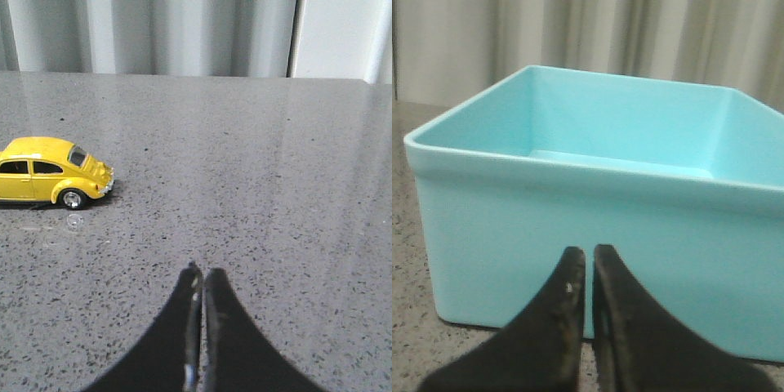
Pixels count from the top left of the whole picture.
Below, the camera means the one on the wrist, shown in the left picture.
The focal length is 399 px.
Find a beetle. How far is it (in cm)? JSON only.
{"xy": [30, 173], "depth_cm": 27.2}
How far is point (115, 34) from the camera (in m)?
0.600
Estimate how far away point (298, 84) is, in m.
0.604
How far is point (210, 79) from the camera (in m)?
0.614
